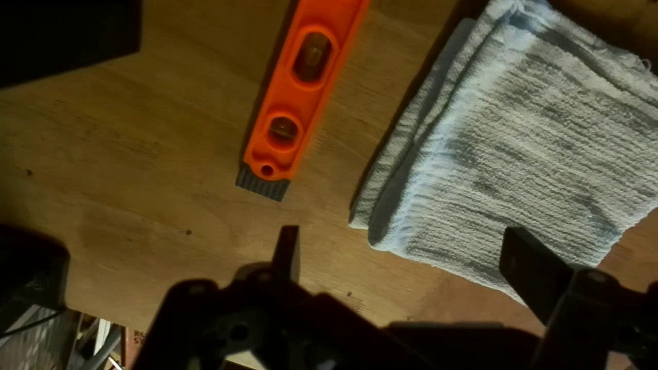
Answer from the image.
[request] Camera distance of pixel (584, 94)?
[reply] 253 millimetres
[request] What's the z-distance of pixel (264, 24) from the camera?
[reply] 255 millimetres
[request] For this image, determine the depth of pixel (572, 202).
[reply] 288 millimetres
